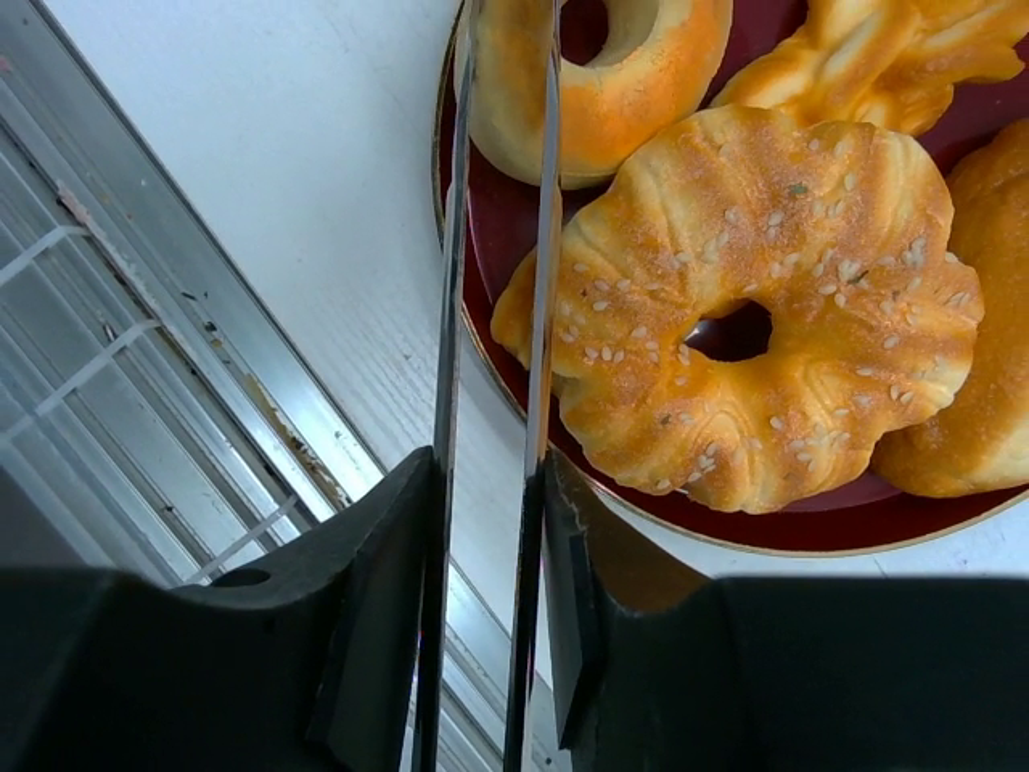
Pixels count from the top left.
Prompt: What does the golden-orange bun seen at x=820, y=224 measure across?
1: 2.1 cm
2: 7.2 cm
3: 13.4 cm
4: 3.9 cm
Response: 3

Prompt: In this picture, how far from the camera is the dark red plate?
1: 18.4 cm
2: 27.0 cm
Response: 2

